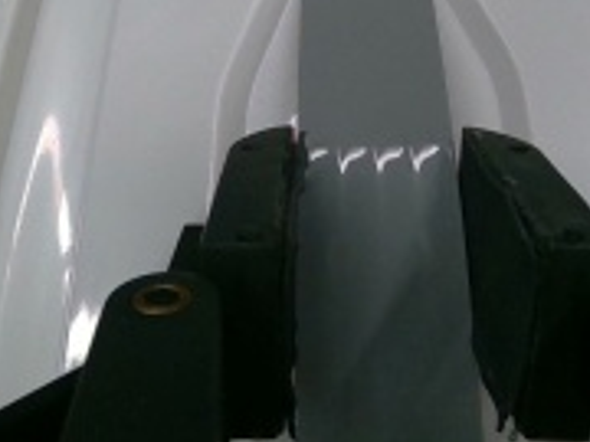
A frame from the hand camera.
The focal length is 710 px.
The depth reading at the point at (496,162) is 9.0 cm.
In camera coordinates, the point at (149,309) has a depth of 7.0 cm.
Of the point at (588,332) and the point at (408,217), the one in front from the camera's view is the point at (588,332).
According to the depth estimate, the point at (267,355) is 7.9 cm from the camera.
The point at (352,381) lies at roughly 9.0 cm from the camera.
